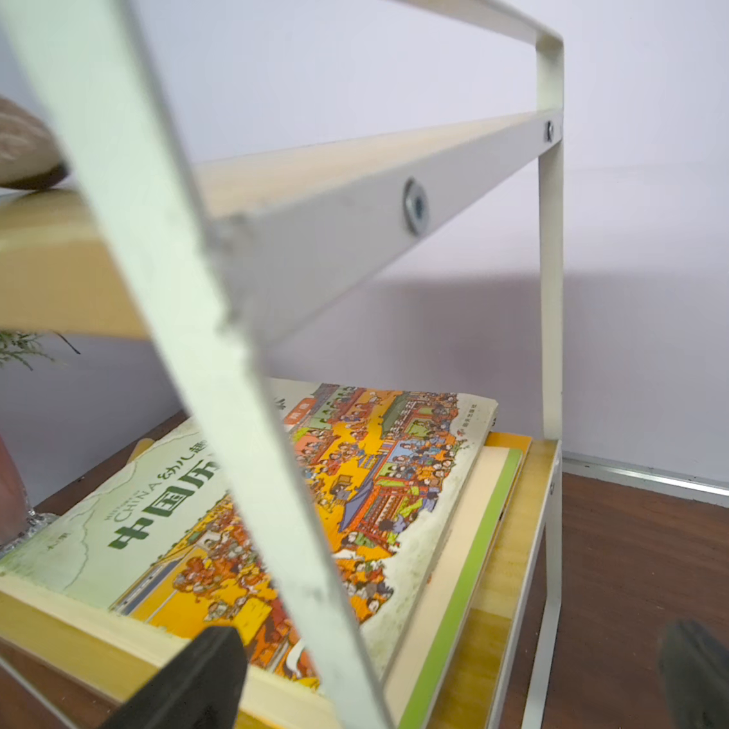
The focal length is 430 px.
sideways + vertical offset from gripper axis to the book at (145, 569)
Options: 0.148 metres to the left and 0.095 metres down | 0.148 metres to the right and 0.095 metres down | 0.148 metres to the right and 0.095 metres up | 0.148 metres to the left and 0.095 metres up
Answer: 0.148 metres to the left and 0.095 metres down
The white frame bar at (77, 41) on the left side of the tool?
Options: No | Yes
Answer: Yes
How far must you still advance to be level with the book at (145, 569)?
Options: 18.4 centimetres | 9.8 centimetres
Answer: 9.8 centimetres
